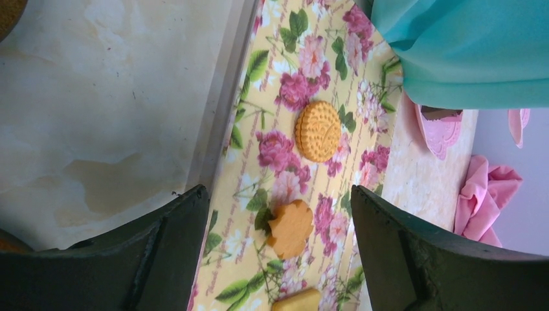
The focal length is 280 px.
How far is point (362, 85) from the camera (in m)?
0.279
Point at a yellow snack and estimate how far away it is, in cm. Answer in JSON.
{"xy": [291, 226], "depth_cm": 19.9}
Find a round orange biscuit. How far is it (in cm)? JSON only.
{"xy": [319, 123], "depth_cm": 21.7}
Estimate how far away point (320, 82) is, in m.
0.230
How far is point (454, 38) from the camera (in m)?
0.217
